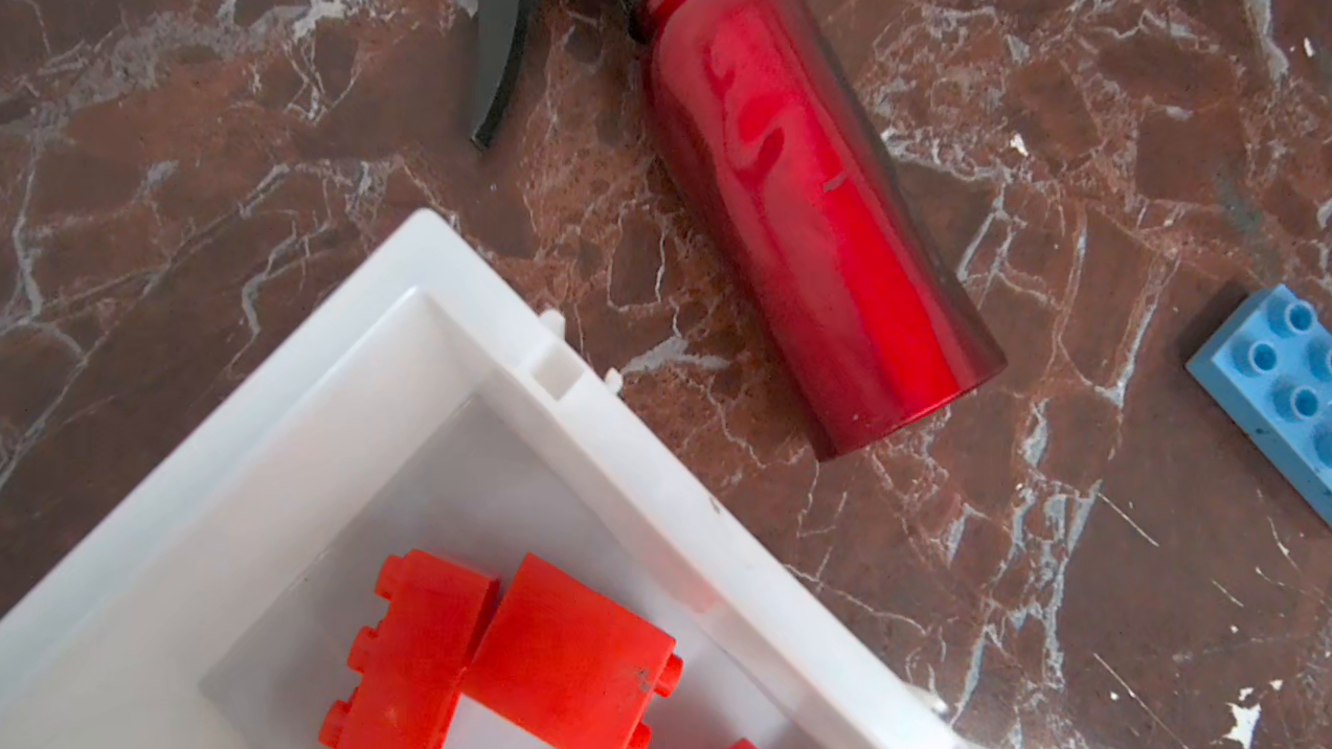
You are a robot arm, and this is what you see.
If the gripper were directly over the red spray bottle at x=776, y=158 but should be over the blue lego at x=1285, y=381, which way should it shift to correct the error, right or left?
right

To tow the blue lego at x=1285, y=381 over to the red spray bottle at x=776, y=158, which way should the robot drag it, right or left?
left

